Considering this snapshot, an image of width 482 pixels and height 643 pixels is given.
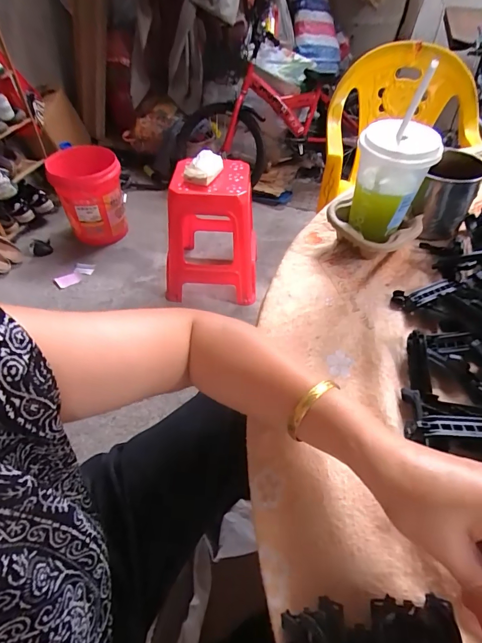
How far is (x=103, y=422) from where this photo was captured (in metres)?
1.120

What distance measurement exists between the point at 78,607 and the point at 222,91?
6.073 ft

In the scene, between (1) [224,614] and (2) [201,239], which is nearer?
(1) [224,614]

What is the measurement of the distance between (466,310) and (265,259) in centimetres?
121.3

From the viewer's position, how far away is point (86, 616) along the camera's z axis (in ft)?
0.905

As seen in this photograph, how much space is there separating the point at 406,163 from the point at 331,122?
1.146 metres

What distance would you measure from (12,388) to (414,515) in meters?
0.251

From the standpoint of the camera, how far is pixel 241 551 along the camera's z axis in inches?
19.74

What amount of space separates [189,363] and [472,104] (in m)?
1.555

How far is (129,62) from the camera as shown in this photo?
1.534 m

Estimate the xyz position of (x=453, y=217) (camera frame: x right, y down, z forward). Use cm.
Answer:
(28.3, -13.8, 48.1)

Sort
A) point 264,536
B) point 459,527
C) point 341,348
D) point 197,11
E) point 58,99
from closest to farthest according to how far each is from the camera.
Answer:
1. point 459,527
2. point 264,536
3. point 341,348
4. point 197,11
5. point 58,99

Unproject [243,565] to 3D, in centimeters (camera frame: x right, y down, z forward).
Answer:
(0.6, 53.5, 78.8)

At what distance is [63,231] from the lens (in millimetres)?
1640

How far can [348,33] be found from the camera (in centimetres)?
223.1

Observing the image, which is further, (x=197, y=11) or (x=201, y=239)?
(x=201, y=239)

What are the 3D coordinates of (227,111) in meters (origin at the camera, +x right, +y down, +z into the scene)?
(-0.062, -0.984, 1.687)

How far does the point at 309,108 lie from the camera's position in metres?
1.858

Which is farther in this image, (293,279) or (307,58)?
(307,58)

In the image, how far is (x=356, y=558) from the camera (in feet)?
0.861

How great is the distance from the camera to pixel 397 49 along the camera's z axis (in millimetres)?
1241

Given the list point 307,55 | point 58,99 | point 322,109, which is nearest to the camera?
point 58,99

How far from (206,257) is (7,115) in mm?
910
